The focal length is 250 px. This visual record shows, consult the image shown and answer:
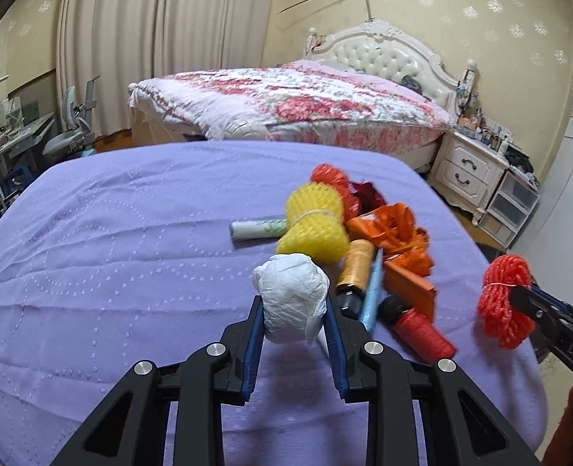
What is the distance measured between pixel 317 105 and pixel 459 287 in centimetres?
65.9

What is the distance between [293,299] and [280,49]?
3516mm

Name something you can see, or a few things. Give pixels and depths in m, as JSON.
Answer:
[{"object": "crumpled white plastic bag ball", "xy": [290, 295], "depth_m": 0.104}]

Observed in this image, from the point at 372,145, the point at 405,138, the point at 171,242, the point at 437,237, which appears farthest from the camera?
the point at 405,138

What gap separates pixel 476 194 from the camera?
1348mm

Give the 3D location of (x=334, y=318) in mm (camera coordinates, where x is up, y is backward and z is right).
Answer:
(-35, -94, 19)

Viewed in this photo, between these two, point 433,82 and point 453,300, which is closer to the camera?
point 453,300

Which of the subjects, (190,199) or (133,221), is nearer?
(133,221)

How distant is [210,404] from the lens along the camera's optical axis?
5.0 centimetres

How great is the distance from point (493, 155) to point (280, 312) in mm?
1851

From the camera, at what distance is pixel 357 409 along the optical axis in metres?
0.118

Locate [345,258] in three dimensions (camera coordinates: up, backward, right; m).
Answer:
(-0.021, -0.192, 0.048)

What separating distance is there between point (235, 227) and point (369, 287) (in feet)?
0.395

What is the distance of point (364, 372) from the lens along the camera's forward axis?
6.6 centimetres

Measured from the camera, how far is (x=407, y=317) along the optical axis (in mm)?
151

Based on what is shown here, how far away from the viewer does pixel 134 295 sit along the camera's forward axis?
162 millimetres

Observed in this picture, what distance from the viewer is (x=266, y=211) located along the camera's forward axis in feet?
0.843

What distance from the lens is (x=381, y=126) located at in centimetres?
83.9
